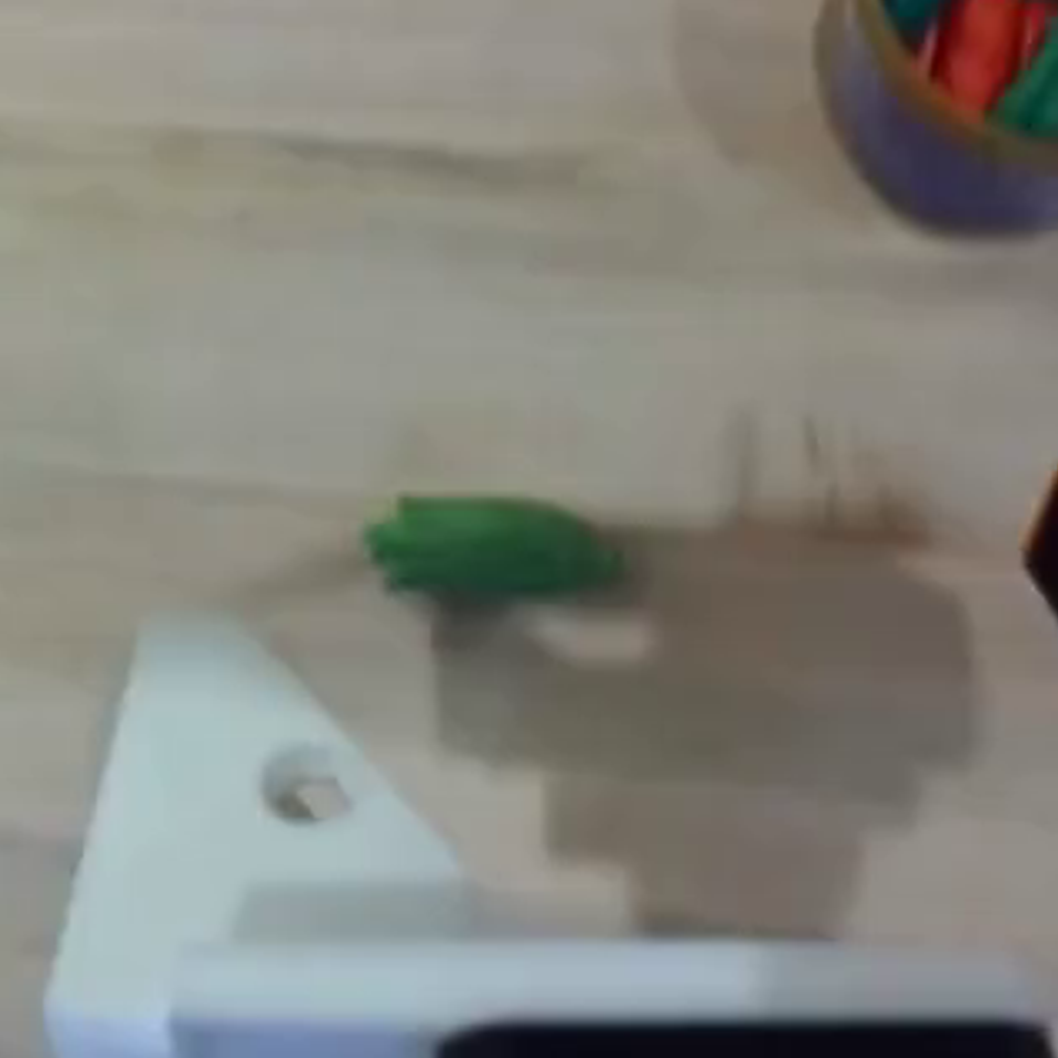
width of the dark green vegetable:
4.4 cm
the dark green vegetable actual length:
9.9 cm
